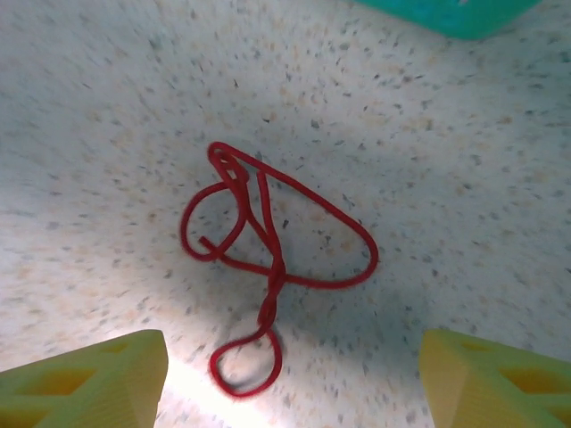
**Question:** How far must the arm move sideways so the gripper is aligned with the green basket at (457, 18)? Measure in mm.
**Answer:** 56 mm right, roughly.

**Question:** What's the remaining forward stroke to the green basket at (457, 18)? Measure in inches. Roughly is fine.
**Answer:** About 3 in along the axis.

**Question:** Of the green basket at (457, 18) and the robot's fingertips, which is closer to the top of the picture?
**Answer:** The green basket at (457, 18) is closer to the top edge than the robot's fingertips.

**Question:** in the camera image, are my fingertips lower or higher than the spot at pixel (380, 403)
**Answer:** In the camera image, the fingertips appear higher than the spot at pixel (380, 403).

